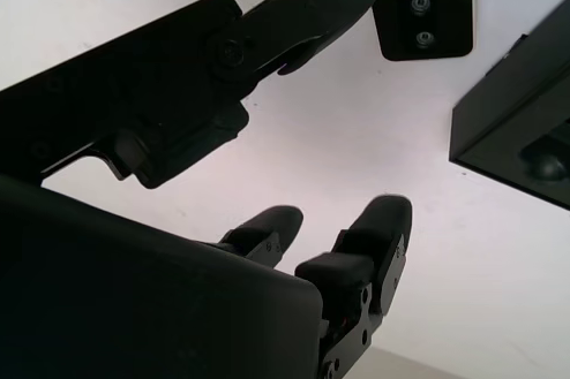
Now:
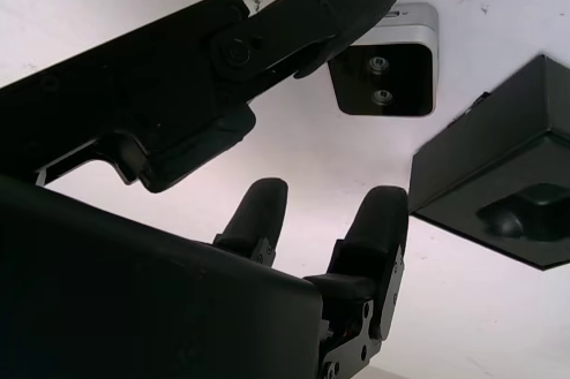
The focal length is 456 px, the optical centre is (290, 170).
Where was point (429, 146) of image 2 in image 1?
[468, 97]
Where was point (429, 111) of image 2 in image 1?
[470, 50]
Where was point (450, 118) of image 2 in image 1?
[489, 65]
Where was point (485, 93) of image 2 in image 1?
[523, 36]
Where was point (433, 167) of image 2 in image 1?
[473, 114]
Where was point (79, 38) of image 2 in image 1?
[133, 11]
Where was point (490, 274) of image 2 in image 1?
[532, 241]
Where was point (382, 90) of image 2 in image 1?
[424, 32]
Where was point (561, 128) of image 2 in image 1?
out of view
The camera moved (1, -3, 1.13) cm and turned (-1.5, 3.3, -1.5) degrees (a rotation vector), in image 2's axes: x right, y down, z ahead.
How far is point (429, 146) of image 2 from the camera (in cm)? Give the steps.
Match in image 1: (468, 97)
Lens distortion: small
Without the rotation = (468, 97) rotated by (1.5, -3.3, 1.5) degrees = (441, 91)
Shift in y = 91 - 146 = -55 px
Pixels from centre = 91 - 170 = -79 px
Depth = (focal length × move down - pixels from centre × move ahead) / shift = (456 × (-3) - (-79) × 1.13) / (-55) = (-1368 - (-89.27)) / (-55) = -1278.73 / (-55) = 23.2 cm
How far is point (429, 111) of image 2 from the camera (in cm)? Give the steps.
Match in image 1: (470, 50)
Lens distortion: small
Without the rotation = (470, 50) rotated by (1.5, -3.3, 1.5) degrees = (445, 44)
Shift in y = 44 - 111 = -67 px
Pixels from centre = 44 - 170 = -126 px
Depth = (focal length × move down - pixels from centre × move ahead) / shift = (456 × (-3) - (-126) × 1.13) / (-67) = (-1368 - (-142.38)) / (-67) = -1225.62 / (-67) = 18.3 cm
